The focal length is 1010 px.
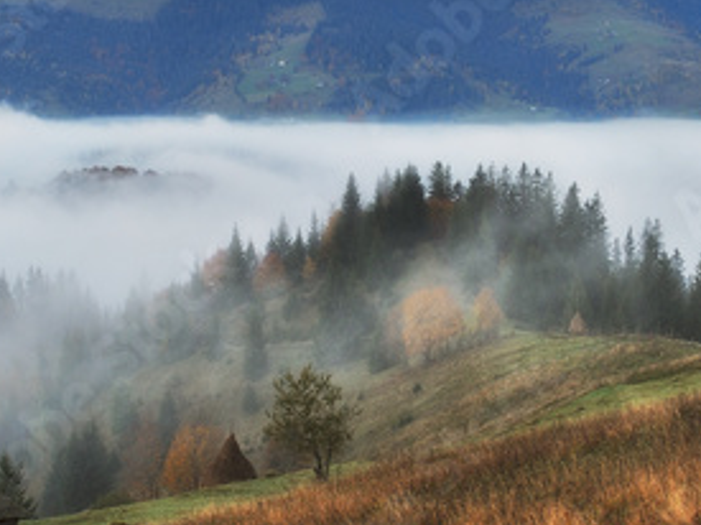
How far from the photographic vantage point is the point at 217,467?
233 feet

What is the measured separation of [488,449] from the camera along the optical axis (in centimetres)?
2478

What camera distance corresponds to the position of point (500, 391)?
7458 cm

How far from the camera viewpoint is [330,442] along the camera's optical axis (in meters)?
53.3

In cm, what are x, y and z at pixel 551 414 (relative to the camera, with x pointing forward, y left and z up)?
(3726, -773, -579)

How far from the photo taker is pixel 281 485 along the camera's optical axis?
147 ft

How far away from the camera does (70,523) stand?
151 feet

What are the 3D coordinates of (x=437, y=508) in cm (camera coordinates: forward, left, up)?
(1846, -171, -450)

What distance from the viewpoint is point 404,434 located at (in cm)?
7732

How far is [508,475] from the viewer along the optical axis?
19.8 metres

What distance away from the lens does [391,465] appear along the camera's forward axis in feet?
101

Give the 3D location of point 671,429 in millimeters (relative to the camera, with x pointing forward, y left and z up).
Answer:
(19856, -6666, -3510)
